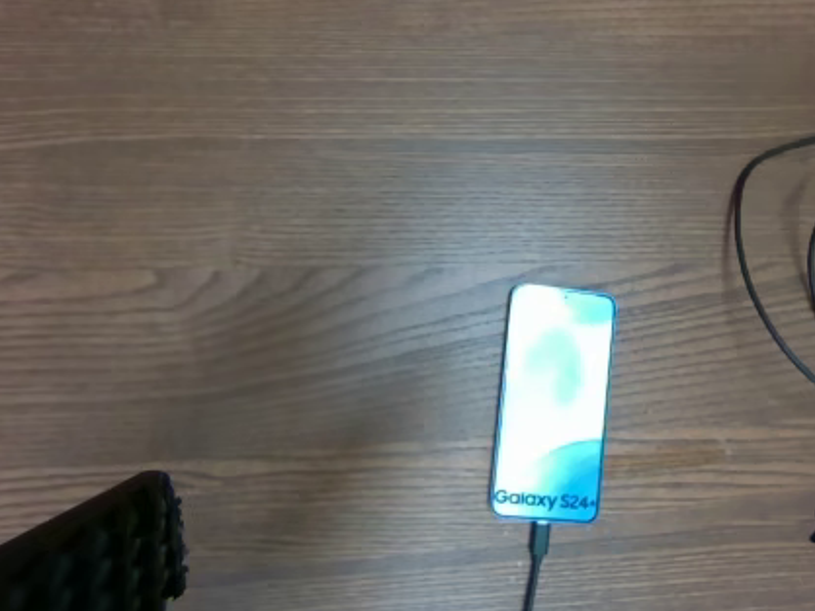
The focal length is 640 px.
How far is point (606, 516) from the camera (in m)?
0.446
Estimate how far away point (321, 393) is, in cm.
42.3
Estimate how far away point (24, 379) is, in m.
0.395
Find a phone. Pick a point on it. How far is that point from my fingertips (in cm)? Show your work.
Where the fingertips would meet: pixel (482, 506), depth ≈ 9.5 cm
Phone: pixel (561, 319), depth ≈ 44.6 cm
Ahead = object depth - fingertip depth = 44.6 - 9.5 = 35.1 cm
Right of the fingertips ≈ 5.2 cm
Down from the fingertips ≈ -0.8 cm
Total distance = √(ahead² + right² + down²) = √(35.1² + 5.2² + (-0.8)²) = 35.5 cm
